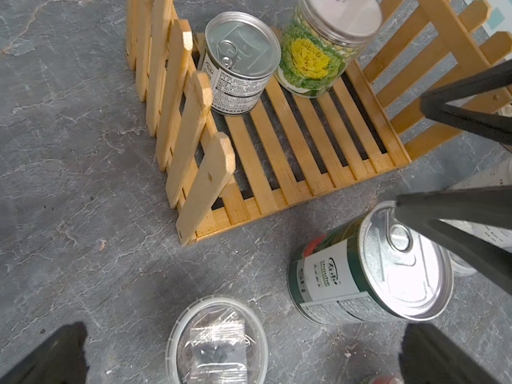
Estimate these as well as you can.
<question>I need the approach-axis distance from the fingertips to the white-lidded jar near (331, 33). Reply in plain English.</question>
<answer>The approach-axis offset between the TCP and the white-lidded jar near (331, 33) is 10.3 inches.</answer>
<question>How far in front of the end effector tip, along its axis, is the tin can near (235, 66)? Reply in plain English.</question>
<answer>Counting only the direction the gripper points, the tin can near (235, 66) is ahead of the jaw tips by 9.5 inches.</answer>
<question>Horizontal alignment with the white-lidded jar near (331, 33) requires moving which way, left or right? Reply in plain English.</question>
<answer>For alignment with the white-lidded jar near (331, 33), the direction of travel is right.</answer>
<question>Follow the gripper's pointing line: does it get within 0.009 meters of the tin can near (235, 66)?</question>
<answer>Nope</answer>
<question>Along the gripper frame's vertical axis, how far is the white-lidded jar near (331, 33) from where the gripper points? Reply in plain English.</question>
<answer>The gripper's vertical error to the white-lidded jar near (331, 33), expressed in its own frame, is 1.7 inches up.</answer>
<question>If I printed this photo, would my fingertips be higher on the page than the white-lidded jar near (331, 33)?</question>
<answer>Nope.</answer>
